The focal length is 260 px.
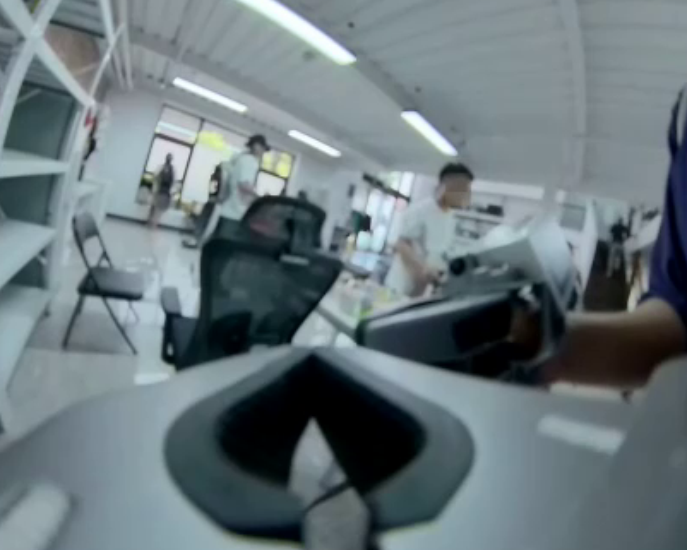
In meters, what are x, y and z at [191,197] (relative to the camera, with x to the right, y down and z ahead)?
(-2.706, -1.300, 3.946)

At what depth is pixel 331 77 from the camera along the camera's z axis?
97.29 inches

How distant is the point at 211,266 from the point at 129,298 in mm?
946

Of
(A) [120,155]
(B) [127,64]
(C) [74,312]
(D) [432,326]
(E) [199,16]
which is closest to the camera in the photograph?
(D) [432,326]

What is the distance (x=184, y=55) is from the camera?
211.0 centimetres

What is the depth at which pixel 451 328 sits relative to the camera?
14.4 cm

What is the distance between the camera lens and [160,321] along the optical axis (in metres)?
1.656

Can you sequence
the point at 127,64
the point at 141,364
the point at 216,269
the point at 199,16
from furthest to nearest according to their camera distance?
the point at 127,64 → the point at 199,16 → the point at 141,364 → the point at 216,269

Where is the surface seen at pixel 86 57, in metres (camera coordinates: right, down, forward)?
(-2.915, -2.353, 1.386)

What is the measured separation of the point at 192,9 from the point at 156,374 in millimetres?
3150

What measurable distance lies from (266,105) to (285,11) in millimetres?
2342

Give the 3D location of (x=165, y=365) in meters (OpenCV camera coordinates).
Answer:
(-1.006, 0.576, 1.301)

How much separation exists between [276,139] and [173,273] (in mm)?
2685

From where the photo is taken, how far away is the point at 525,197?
11.603ft

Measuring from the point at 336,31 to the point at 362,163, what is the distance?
2.727 meters

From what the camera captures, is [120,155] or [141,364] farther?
[120,155]

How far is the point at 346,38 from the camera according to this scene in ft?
5.681

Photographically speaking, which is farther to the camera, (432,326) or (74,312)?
(74,312)

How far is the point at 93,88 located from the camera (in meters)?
0.814

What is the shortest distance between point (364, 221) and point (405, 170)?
1213 mm

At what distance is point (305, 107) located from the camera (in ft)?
11.098

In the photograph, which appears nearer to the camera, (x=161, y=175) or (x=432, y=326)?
(x=432, y=326)

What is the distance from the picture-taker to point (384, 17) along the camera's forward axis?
141.2 cm
